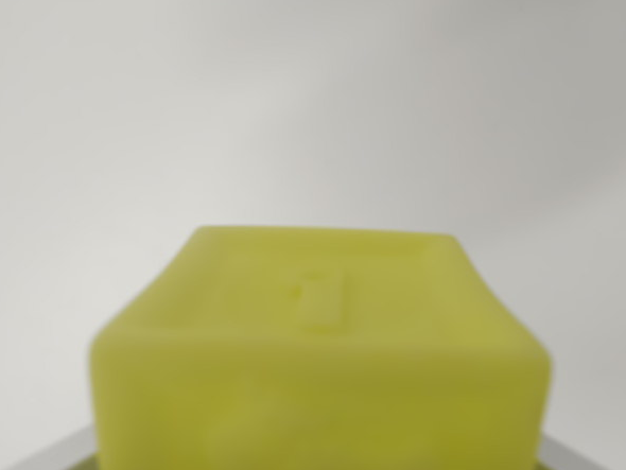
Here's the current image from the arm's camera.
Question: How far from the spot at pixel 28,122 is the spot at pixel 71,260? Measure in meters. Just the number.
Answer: 0.096

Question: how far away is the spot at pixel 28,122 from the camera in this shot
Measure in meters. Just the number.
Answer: 0.357

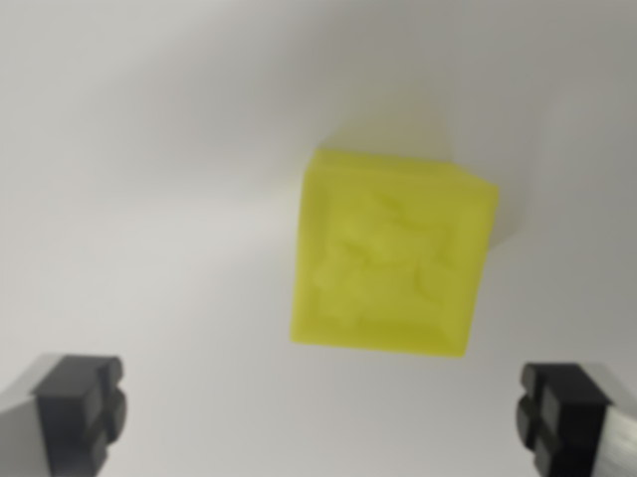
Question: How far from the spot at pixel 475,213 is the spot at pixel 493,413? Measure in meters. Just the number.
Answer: 0.115

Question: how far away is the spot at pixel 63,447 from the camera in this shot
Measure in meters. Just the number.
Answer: 0.090

